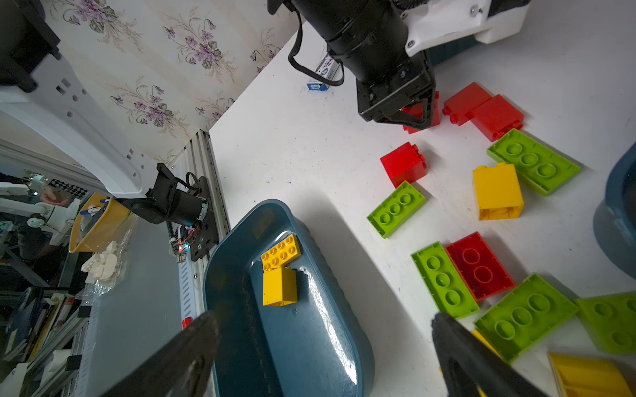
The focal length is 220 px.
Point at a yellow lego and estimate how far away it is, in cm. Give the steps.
Pixel: (498, 191)
Opposite edges: (495, 166), (502, 218)
Size in the image = √((502 - 495)² + (218 - 166)²) = 52 px
Physical size ≈ 4.8 cm
Depth = focal length × physical size / size in the image = 220 × 4.8 / 52 = 20.3 cm
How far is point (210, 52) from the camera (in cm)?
59.2
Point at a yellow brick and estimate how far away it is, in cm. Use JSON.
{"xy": [281, 254], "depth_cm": 32.5}
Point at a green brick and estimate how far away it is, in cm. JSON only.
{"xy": [544, 170], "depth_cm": 20.6}
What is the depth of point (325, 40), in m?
0.188
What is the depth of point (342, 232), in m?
0.301
